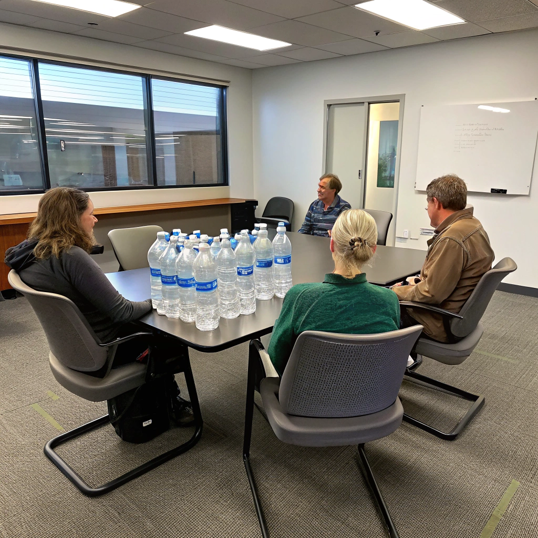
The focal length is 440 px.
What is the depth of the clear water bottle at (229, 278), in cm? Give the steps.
Edges: (223, 237), (230, 318)
Real size ≈ 35.0 cm
Size in the image = √((230 − 223)² + (318 − 237)²) = 81 px
Depth = focal length × real size ÷ size in the image = 440 × 35.0 ÷ 81 = 190.1 cm
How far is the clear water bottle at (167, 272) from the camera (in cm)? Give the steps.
Edges: (170, 236), (171, 317)
Real size ≈ 34.1 cm
Size in the image = √((171 − 170)² + (317 − 236)²) = 81 px
Depth = focal length × real size ÷ size in the image = 440 × 34.1 ÷ 81 = 185.2 cm
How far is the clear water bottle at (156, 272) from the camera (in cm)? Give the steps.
Edges: (162, 231), (158, 313)
Real size ≈ 38.3 cm
Size in the image = √((162 − 158)² + (313 − 231)²) = 82 px
Depth = focal length × real size ÷ size in the image = 440 × 38.3 ÷ 82 = 205.5 cm
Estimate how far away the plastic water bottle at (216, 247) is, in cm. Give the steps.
Edges: (219, 237), (212, 255)
Real size ≈ 8.9 cm
Size in the image = √((219 − 212)² + (255 − 237)²) = 19 px
Depth = focal length × real size ÷ size in the image = 440 × 8.9 ÷ 19 = 206.1 cm
